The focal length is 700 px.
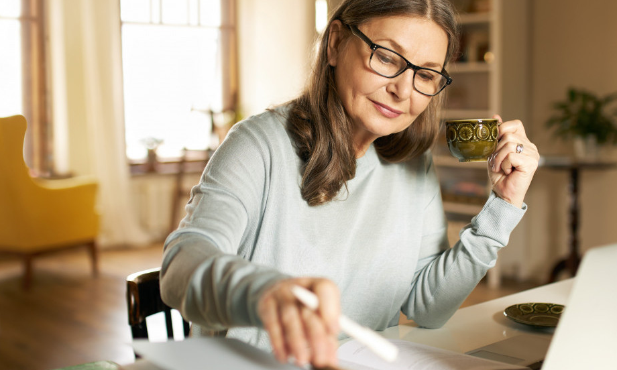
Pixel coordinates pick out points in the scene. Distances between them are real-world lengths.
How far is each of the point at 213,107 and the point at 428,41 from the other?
5355 millimetres

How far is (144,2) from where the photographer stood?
6.02 m

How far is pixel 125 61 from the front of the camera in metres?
5.93

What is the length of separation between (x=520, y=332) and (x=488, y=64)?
333 centimetres

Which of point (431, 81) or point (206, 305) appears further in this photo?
point (431, 81)

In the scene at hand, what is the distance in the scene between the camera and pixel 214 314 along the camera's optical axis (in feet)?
2.60

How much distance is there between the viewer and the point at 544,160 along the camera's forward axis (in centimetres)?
373

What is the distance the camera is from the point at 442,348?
1093 millimetres

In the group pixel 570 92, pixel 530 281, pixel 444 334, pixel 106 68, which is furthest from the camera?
pixel 106 68

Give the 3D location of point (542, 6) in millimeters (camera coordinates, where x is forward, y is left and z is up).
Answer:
(4259, -1451, 1106)

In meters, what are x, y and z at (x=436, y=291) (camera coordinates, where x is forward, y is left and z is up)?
(1.30, -0.24, -0.20)

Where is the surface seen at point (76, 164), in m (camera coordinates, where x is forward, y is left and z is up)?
(5.71, 1.84, 0.16)

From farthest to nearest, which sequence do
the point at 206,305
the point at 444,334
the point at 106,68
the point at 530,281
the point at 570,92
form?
1. the point at 106,68
2. the point at 530,281
3. the point at 570,92
4. the point at 444,334
5. the point at 206,305

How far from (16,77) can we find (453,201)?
11.2ft

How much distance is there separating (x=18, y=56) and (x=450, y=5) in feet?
16.0

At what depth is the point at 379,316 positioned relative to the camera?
1.36 metres

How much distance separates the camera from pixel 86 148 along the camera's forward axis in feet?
18.9

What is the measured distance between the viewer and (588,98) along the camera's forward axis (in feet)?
12.1

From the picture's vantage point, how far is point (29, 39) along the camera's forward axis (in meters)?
5.48

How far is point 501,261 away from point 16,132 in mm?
3023

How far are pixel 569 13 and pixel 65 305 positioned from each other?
133 inches

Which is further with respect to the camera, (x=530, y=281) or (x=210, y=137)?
(x=210, y=137)
